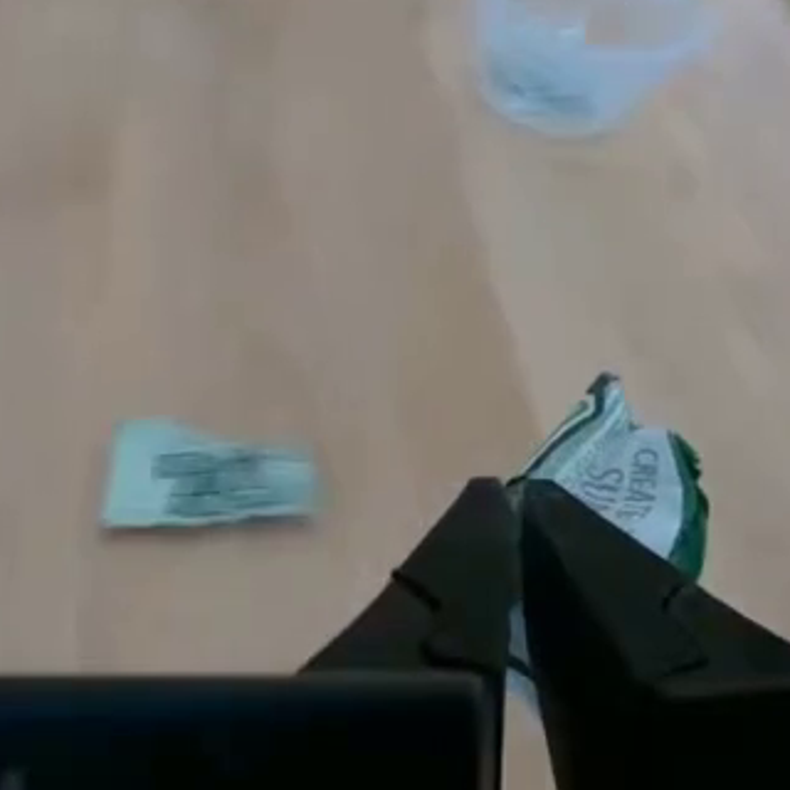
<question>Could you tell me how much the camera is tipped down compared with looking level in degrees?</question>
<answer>approximately 54 deg</answer>
